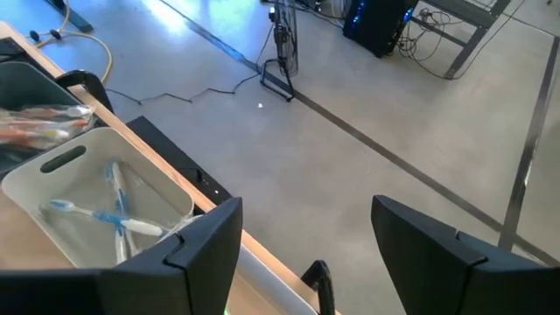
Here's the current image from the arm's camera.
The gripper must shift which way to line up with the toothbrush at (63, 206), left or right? left
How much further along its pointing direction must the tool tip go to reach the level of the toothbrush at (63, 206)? 9.1 inches
